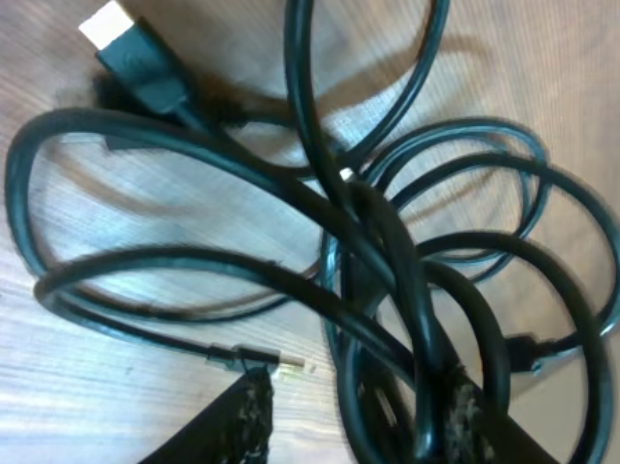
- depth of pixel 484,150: 22.4cm
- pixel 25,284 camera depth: 18.3cm
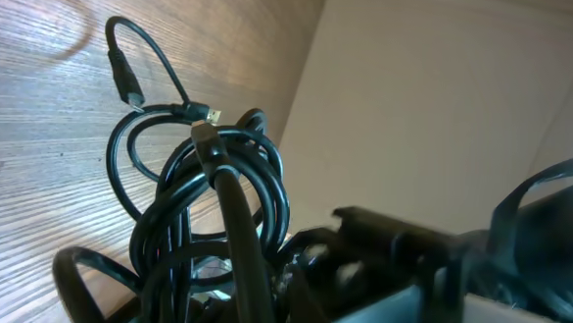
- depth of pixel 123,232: 38.9cm
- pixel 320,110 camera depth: 93.7cm
